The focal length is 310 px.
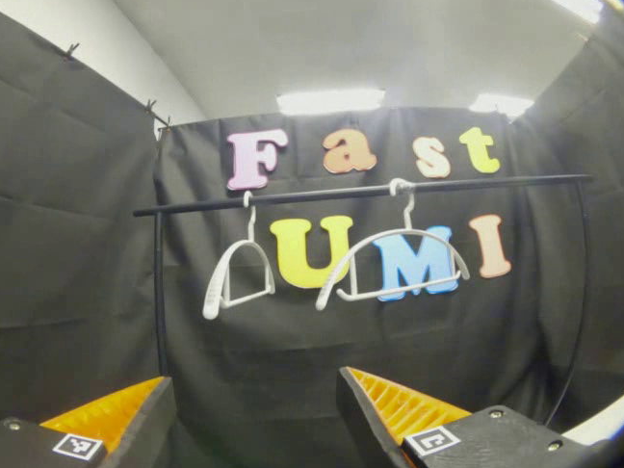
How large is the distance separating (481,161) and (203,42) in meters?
2.26

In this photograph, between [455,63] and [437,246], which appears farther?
[455,63]

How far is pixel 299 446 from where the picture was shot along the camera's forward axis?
36.33 inches

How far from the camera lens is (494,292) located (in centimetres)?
104.7

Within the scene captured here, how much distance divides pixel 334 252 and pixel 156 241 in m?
0.76

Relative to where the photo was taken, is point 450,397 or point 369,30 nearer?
point 450,397

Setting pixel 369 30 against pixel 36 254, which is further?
pixel 369 30

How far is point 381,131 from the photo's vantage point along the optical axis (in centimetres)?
138.7

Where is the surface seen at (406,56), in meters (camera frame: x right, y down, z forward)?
(0.951, -1.734, 2.232)

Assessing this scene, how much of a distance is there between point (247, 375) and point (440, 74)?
3.11 m

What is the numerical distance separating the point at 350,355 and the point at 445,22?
2.63 metres

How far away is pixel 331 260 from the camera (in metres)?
1.19

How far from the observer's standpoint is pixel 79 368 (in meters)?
0.64

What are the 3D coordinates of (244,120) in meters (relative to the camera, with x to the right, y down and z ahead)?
(-0.313, -0.631, 1.390)

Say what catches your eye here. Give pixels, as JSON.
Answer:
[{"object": "black rail", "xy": [359, 191]}]

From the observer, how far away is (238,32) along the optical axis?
190.6 centimetres

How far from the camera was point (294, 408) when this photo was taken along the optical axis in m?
0.95

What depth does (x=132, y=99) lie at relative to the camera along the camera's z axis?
4.040 ft
